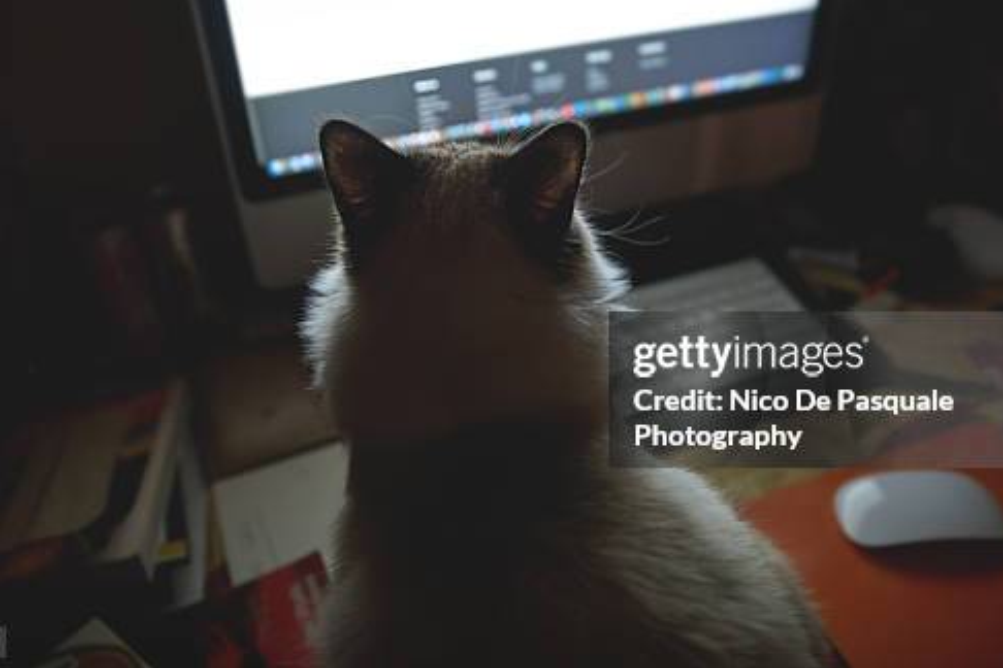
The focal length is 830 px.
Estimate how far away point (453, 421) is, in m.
0.421
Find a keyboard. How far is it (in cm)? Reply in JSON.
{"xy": [715, 322], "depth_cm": 64.3}
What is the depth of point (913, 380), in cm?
63.5
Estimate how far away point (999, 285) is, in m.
0.744
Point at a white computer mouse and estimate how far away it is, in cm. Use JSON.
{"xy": [917, 510], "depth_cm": 51.7}
